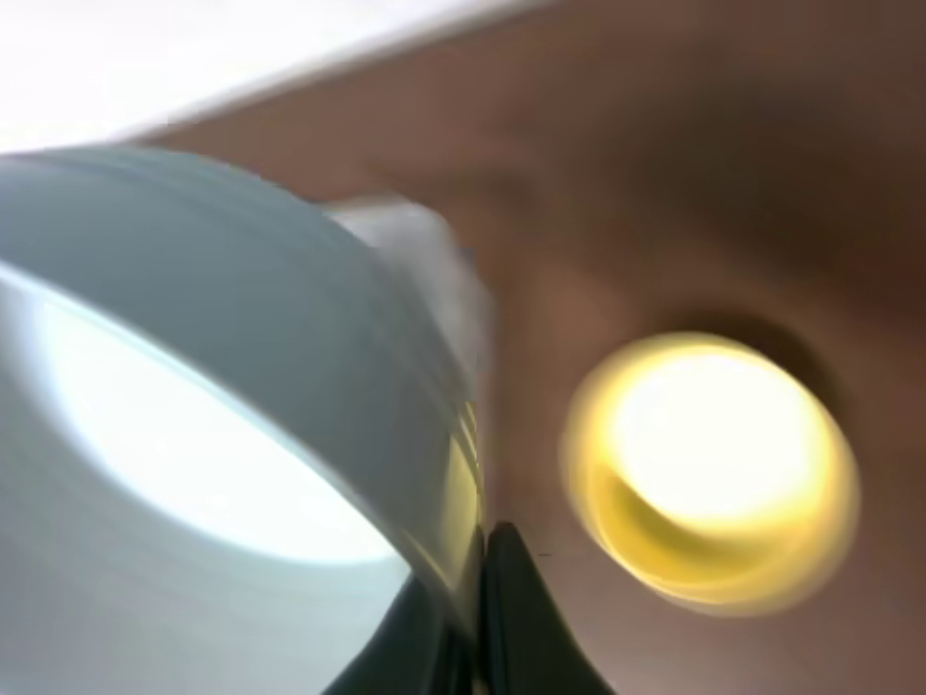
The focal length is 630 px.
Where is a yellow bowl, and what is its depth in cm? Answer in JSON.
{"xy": [732, 533], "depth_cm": 32.3}
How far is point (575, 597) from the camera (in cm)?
34.6
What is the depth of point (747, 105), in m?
0.381
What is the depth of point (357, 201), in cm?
48.4
